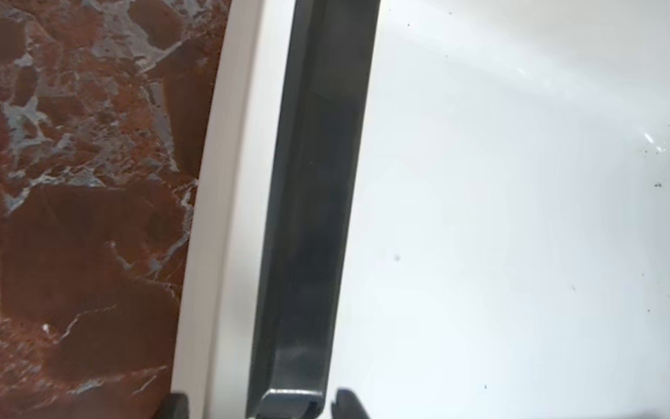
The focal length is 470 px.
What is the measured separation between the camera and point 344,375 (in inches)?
7.89

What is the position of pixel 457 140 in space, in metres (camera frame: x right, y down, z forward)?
(0.058, -0.033, 0.242)

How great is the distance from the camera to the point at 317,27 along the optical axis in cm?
15.7

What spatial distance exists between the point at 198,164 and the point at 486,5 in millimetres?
150

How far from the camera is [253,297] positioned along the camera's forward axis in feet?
0.328

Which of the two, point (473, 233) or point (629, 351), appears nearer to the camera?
point (473, 233)

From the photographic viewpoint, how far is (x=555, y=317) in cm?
28.5

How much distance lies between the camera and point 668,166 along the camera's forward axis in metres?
0.355

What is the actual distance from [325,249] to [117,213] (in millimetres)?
70

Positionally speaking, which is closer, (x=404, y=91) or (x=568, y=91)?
(x=404, y=91)

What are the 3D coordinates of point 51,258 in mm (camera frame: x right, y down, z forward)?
(-88, 14, 138)

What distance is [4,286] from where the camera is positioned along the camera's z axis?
130mm

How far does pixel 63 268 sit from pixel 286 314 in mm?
71

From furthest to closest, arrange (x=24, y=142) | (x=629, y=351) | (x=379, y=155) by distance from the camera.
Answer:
(x=629, y=351) → (x=379, y=155) → (x=24, y=142)

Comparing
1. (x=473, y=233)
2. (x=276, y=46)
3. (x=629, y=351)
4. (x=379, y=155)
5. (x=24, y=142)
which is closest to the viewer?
(x=276, y=46)

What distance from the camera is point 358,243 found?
205mm

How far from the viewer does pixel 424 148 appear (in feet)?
0.752

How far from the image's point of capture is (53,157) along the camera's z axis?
0.137 meters

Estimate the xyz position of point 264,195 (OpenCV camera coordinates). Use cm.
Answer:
(-1.6, -0.3, 10.2)

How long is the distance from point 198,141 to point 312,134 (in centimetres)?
4.4

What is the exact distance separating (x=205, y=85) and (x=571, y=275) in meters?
0.231

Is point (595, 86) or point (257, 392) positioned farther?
point (595, 86)

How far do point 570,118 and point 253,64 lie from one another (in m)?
0.252
